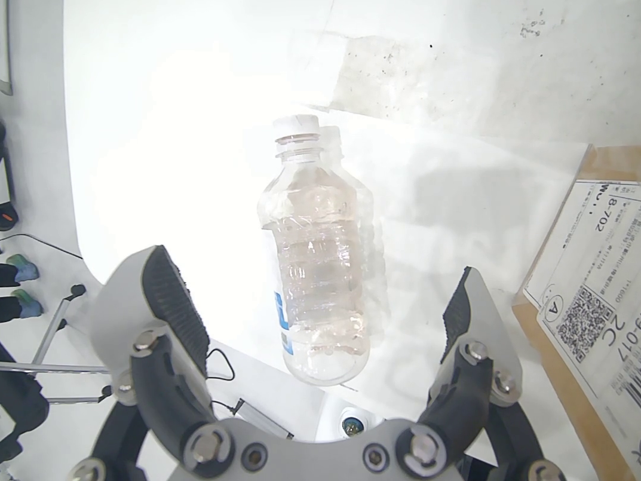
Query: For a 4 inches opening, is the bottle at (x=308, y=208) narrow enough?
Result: Yep
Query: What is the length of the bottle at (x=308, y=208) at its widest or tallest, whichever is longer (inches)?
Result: 7.0 inches
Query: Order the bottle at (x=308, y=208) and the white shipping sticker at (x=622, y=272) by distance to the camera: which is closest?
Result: The white shipping sticker
